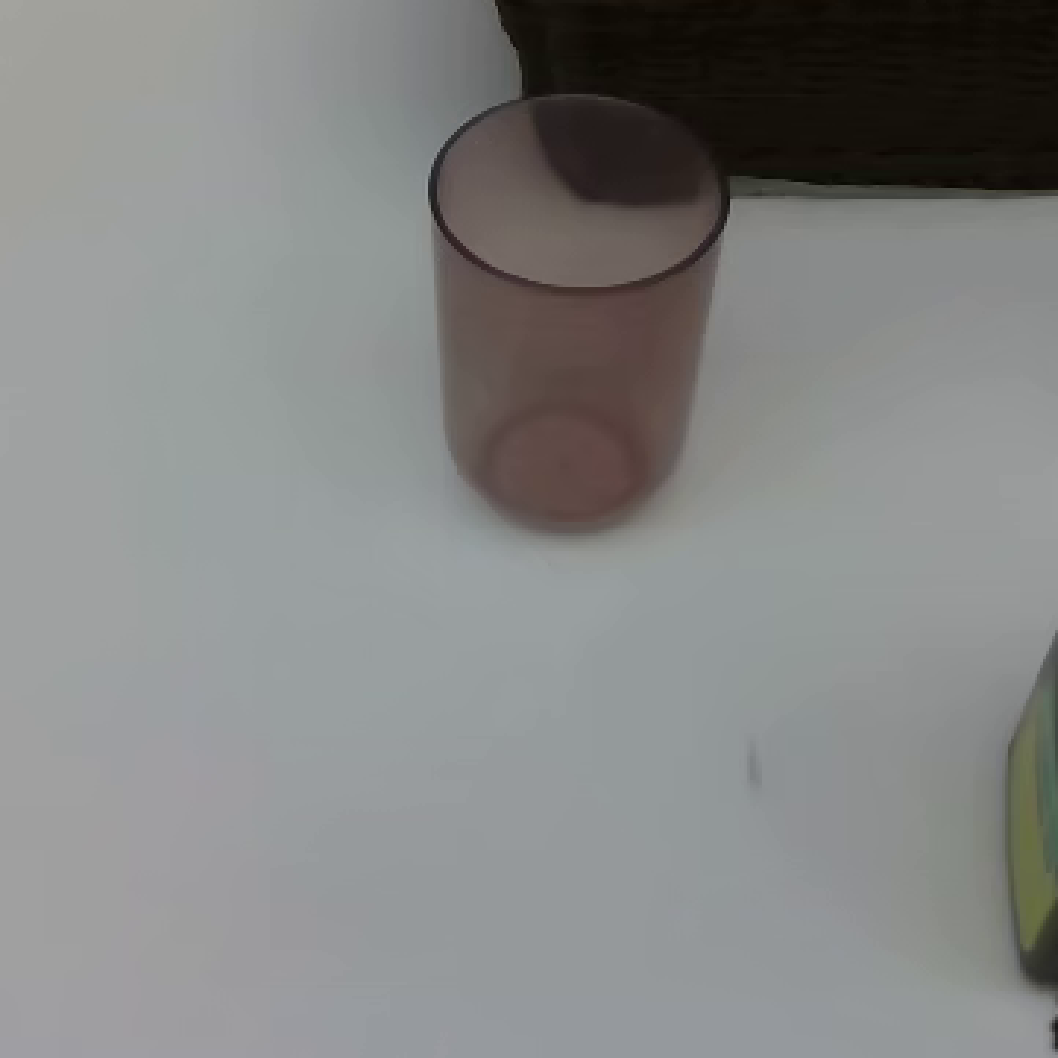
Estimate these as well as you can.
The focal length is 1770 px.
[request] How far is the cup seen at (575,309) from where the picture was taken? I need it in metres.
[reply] About 0.395 m
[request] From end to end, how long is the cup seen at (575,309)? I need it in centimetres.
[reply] About 11.2 cm
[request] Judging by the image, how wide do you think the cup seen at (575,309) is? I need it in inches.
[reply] About 2.6 in
